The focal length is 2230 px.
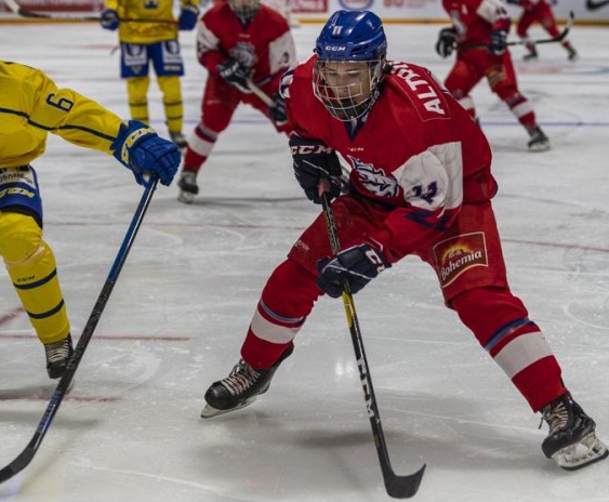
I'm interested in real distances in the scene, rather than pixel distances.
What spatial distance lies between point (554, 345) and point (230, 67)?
3.98 m

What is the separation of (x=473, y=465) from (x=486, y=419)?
51cm

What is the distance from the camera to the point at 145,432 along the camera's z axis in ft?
16.6

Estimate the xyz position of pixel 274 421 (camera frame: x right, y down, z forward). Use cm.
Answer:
(-7, 40, 521)

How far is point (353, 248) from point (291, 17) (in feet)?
87.3

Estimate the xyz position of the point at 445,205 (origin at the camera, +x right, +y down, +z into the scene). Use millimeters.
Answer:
(292, -96, 4630)

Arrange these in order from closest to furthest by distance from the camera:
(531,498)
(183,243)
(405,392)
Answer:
(531,498), (405,392), (183,243)

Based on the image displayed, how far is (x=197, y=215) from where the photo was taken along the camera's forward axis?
31.5 feet

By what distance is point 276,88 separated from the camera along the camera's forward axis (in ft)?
34.0

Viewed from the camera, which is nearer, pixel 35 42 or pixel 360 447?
pixel 360 447

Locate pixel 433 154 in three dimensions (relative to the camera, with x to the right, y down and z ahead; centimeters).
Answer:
(26, -20, 450)

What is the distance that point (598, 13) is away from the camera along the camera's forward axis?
3075 cm

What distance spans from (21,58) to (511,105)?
10.1m

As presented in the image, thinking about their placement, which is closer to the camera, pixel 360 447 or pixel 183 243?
pixel 360 447

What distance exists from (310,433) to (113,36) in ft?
77.0

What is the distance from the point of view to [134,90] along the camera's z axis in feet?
42.7

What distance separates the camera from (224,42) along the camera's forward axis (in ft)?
33.4

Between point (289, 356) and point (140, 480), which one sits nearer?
point (140, 480)

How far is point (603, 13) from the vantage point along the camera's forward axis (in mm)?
30770

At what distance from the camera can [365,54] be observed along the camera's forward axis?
457 cm

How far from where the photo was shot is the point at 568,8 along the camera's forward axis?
1211 inches

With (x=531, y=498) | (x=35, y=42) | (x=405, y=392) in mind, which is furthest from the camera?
(x=35, y=42)

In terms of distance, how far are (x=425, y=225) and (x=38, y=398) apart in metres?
1.38
